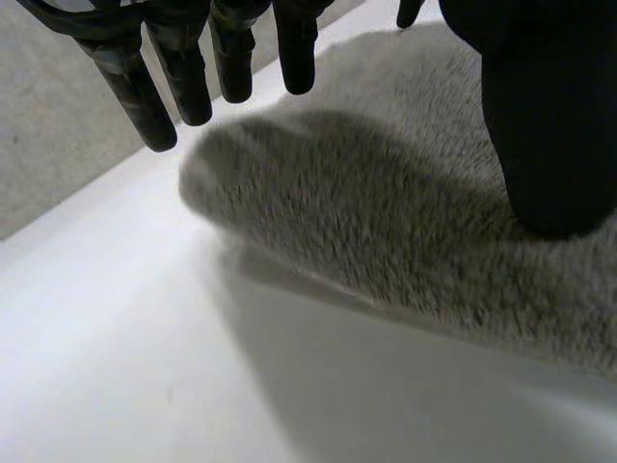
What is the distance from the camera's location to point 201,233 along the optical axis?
0.262 metres

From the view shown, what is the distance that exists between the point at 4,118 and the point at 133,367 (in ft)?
1.668

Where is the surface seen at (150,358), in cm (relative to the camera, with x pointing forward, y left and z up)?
(18.6, 7.8, -6.1)

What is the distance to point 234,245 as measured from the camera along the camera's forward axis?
0.233 meters

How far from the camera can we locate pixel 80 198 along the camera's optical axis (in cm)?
52.8

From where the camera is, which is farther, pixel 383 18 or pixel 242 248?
pixel 383 18

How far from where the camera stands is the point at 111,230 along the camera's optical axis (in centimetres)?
34.8

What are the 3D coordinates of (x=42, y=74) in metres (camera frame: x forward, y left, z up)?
(0.511, 0.363, 0.218)

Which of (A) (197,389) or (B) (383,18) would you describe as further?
(B) (383,18)

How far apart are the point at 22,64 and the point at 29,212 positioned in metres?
0.205

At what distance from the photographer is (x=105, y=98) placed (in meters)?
0.556

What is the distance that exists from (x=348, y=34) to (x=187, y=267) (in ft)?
1.528

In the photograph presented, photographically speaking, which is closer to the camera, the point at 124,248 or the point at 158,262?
the point at 158,262

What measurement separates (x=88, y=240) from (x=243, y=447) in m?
0.290

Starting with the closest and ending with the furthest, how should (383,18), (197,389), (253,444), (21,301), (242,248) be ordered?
(253,444) < (197,389) < (242,248) < (21,301) < (383,18)

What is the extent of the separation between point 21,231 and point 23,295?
1.103 feet

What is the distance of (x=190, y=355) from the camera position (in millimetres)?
178

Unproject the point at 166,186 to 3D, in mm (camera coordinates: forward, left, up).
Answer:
(378, 143, 48)

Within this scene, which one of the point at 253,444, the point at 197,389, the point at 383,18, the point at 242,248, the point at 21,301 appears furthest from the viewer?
the point at 383,18

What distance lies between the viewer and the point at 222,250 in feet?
0.770

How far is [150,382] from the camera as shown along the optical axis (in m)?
0.175

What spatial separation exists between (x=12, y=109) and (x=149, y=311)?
1.563 feet

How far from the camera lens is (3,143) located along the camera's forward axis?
0.514 metres
